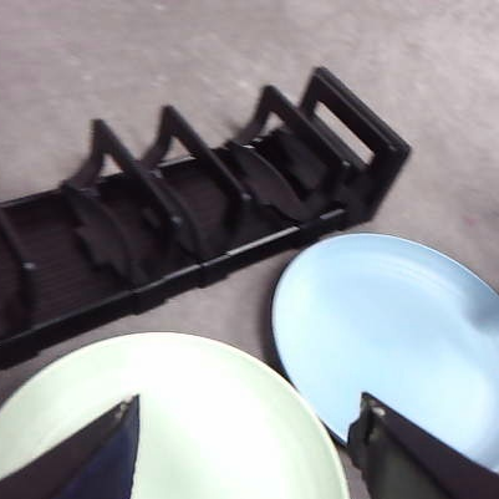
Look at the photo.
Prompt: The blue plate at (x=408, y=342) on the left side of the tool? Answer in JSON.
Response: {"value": false}

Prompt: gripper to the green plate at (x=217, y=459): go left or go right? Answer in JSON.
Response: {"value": "left"}

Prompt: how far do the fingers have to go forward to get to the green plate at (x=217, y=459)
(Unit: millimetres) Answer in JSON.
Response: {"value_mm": 166}

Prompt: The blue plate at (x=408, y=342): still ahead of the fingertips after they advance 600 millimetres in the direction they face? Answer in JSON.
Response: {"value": false}

